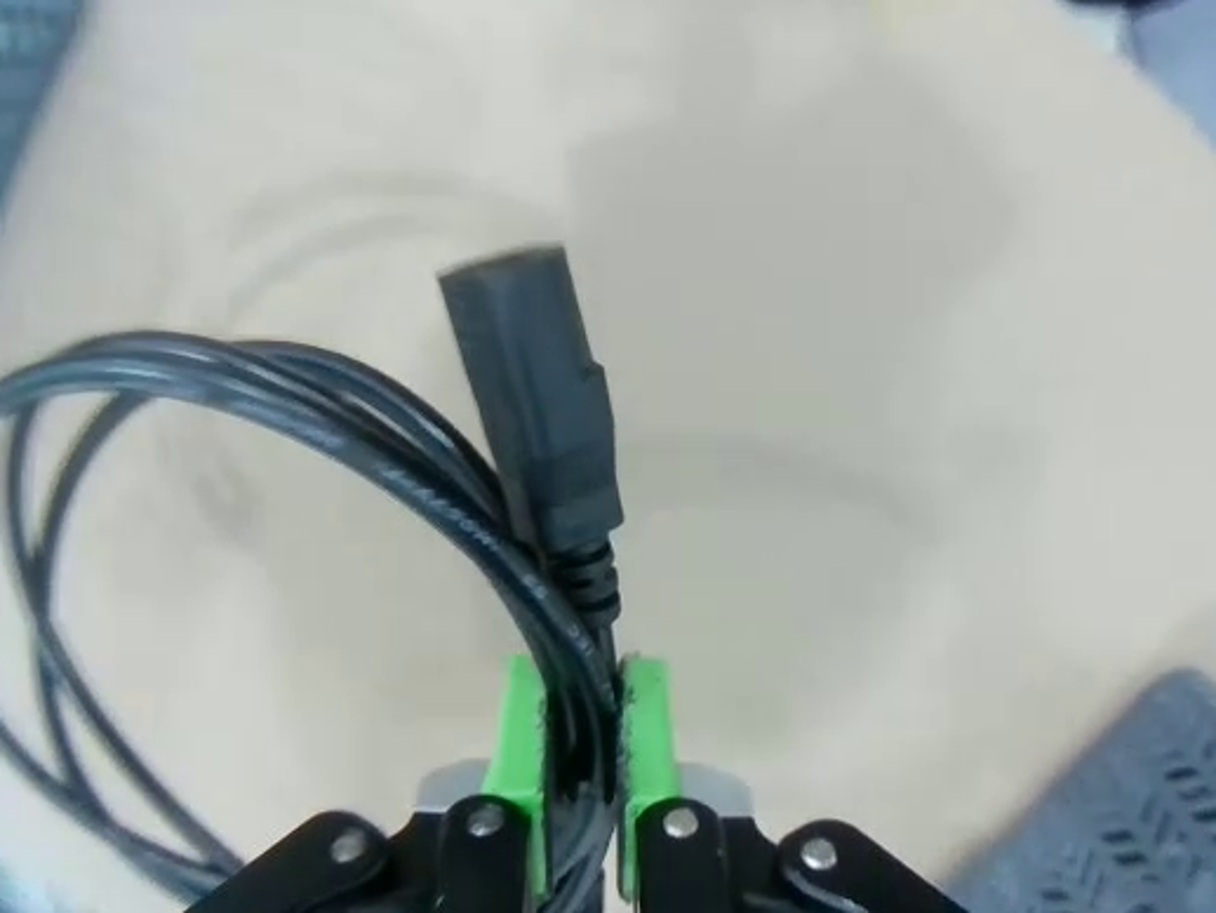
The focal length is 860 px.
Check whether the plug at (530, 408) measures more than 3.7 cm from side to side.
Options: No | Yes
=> No
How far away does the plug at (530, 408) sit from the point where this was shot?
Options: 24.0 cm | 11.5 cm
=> 11.5 cm
